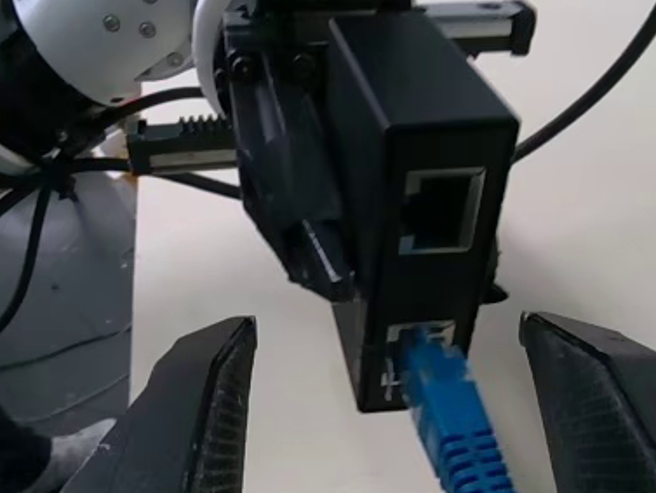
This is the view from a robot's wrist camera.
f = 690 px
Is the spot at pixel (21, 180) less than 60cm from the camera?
yes
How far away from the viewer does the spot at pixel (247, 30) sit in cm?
15.0cm
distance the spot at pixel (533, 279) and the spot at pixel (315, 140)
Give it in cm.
18.1cm
